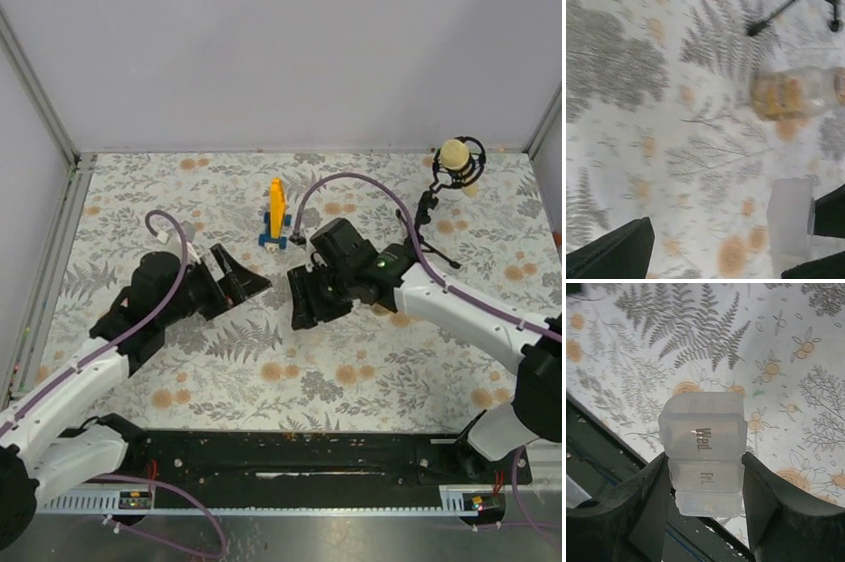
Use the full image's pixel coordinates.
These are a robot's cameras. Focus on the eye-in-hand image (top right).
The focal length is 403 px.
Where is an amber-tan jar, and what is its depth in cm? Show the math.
Pixel: (799, 94)
Endpoints: (797, 68), (804, 118)
Span in the image = √((804 − 797)² + (118 − 68)²) = 50 px
Physical span ≈ 4.9 cm
Depth = focal length × physical span ÷ span in the image = 403 × 4.9 ÷ 50 = 39.5 cm
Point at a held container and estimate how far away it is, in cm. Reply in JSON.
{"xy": [790, 230], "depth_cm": 21.7}
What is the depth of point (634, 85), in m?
0.310
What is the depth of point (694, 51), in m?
0.360
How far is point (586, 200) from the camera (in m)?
0.279
